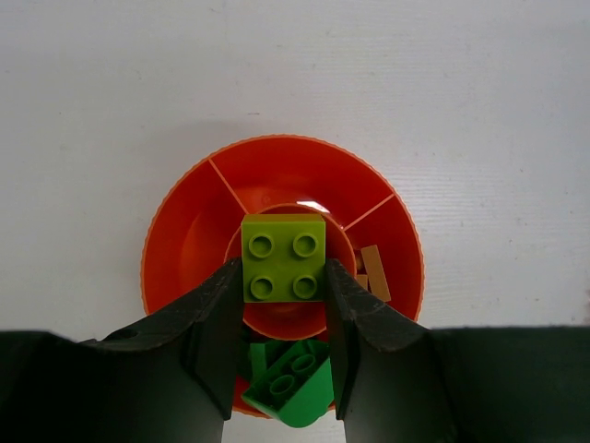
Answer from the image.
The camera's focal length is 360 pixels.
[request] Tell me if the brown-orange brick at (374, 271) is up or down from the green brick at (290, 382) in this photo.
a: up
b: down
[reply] a
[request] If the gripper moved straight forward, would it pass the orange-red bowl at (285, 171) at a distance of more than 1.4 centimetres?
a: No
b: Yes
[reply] b
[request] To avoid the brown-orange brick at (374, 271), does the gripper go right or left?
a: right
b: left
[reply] b
